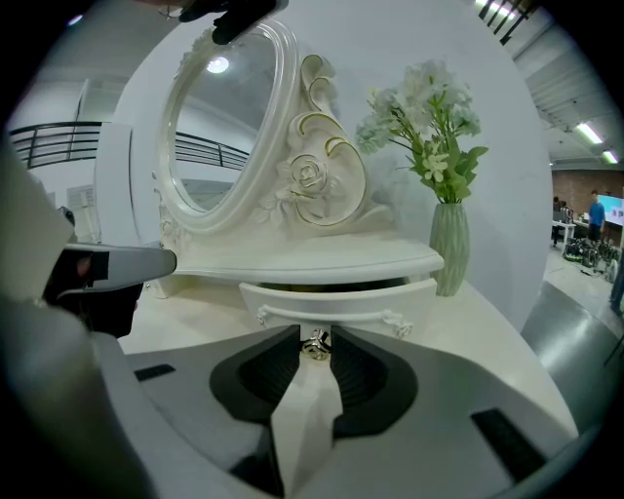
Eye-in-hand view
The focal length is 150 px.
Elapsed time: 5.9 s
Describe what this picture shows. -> A gripper is positioned at the drawer of an ornate cream-white dressing table with an oval mirror, beside a green vase of pale flowers, with a work area and people in the background.
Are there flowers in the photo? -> Yes, in a vase.
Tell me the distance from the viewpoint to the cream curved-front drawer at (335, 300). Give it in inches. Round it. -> ~3 in
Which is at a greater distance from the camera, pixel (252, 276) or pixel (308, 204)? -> Pixel (308, 204)
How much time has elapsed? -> The elapsed time is 5.9 seconds.
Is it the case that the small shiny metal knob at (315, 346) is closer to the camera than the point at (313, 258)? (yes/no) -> Yes
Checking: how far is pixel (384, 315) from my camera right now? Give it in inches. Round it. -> ~3 in
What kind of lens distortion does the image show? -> Wide fisheye distortion with dark corners.
